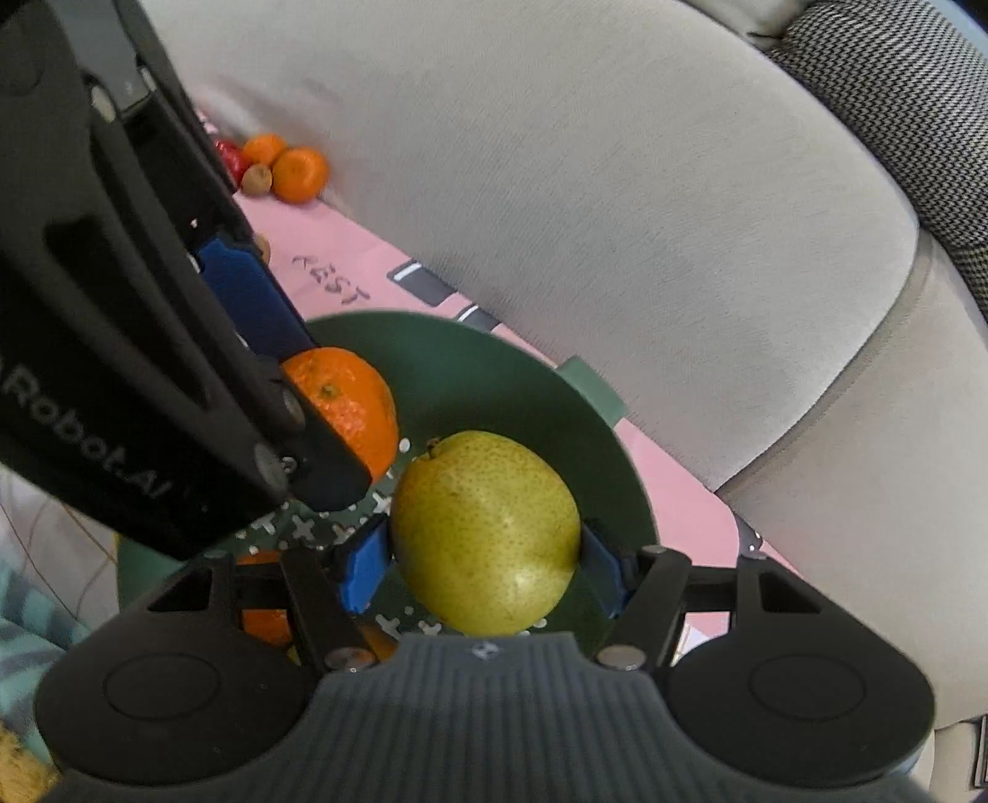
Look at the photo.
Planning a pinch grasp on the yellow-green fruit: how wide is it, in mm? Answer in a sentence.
The span of the yellow-green fruit from edge to edge is 56 mm.
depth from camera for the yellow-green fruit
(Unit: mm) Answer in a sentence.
The depth of the yellow-green fruit is 116 mm.
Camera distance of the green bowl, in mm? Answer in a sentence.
The estimated depth of the green bowl from the camera is 207 mm.
